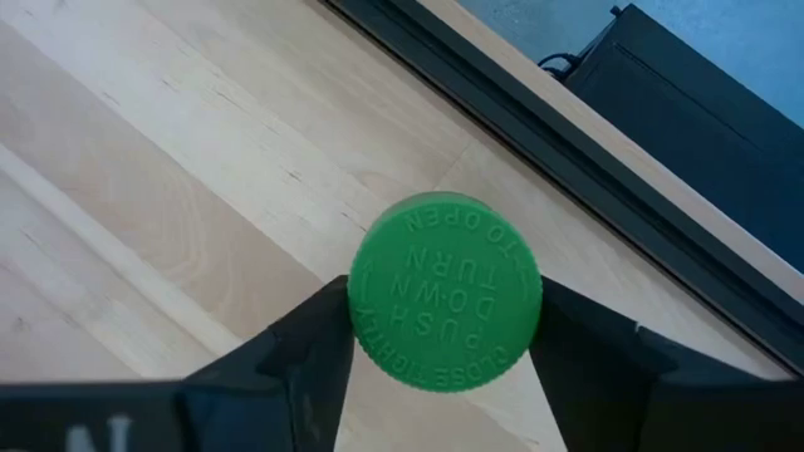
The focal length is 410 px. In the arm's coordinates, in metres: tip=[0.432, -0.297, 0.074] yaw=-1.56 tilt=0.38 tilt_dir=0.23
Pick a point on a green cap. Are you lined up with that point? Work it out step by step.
Green cap: pixel (366, 301)
Where the gripper would land: (442, 294)
Error right in the picture ≈ -0.017 m
Error up in the picture ≈ 0.001 m
Picture right, in the arm's axes = (cos(yaw), sin(yaw)) = (cos(-1.56), sin(-1.56)) = (0.011, -1.000)
Picture up, in the arm's axes = (-sin(yaw), cos(yaw)) = (1.000, 0.011)
Move = error right * picture right + error up * picture up = -0.017 * (0.011, -1.000) + 0.001 * (1.000, 0.011) = (0.001, 0.017) m
Goal = tip + move = (0.432, -0.297) + (0.001, 0.017) = (0.433, -0.280) m
Length of the move = sqrt(0.001^2 + 0.017^2) = 0.017 m
Lined up (within 0.02 m)? 0.017 < 0.02, so yes
